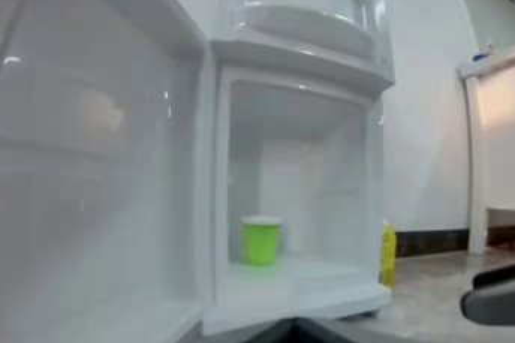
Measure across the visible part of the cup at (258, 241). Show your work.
True span ≈ 6.3 cm
Opposite edges: (243, 241), (280, 241)
Span in the image = 280 - 243 = 37 px
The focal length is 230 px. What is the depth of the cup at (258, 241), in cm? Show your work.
Distance from the camera = focal length × true span / span in the image = 230 × 6.3 / 37 = 39.2 cm
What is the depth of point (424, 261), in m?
0.692
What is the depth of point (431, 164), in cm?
77.1
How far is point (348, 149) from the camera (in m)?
0.404
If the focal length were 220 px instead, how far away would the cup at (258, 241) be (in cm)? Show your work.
Distance from the camera = focal length × true span / span in the image = 220 × 6.3 / 37 = 37.5 cm
